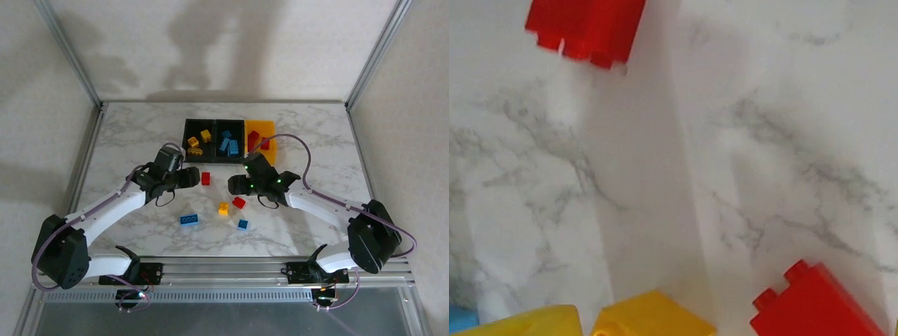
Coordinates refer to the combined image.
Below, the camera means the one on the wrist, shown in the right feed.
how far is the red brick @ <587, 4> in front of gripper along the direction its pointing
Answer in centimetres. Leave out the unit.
12.6
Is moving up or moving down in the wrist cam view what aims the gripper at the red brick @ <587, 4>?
up
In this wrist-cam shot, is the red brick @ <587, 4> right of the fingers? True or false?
False
